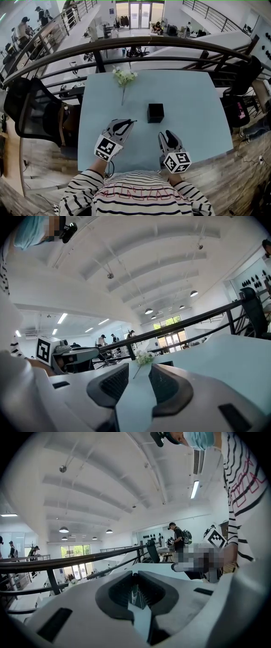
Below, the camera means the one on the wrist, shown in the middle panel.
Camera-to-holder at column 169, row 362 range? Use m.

Roughly 0.26 meters.

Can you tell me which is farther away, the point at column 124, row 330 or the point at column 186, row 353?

The point at column 124, row 330.

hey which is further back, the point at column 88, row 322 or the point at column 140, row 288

The point at column 88, row 322.

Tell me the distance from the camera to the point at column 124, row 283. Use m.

Roughly 3.42 meters.

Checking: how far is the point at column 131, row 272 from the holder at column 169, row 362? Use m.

Roughly 3.85 meters.

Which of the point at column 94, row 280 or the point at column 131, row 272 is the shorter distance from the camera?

The point at column 94, row 280.

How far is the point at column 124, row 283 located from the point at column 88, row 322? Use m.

Roughly 4.66 meters.

